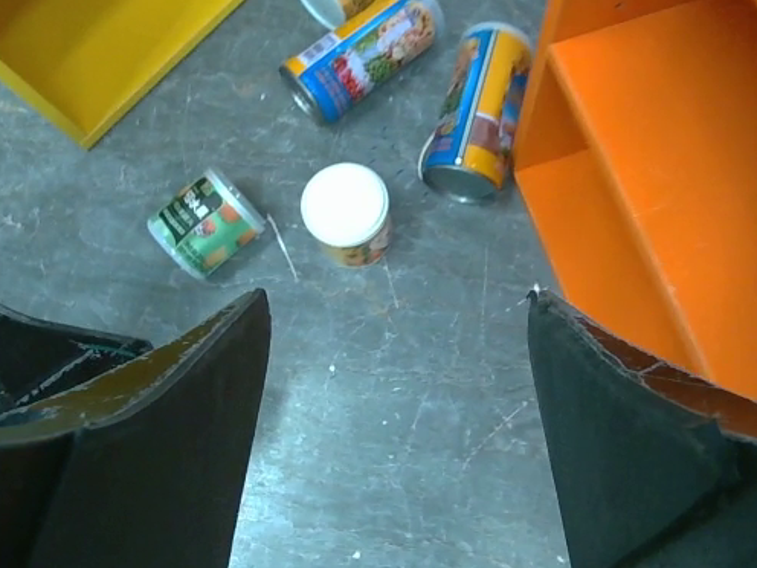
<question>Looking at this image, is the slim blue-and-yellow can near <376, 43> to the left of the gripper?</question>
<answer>yes</answer>
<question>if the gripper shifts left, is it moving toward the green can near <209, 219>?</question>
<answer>yes</answer>
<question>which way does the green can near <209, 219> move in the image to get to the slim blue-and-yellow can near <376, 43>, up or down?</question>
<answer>up</answer>
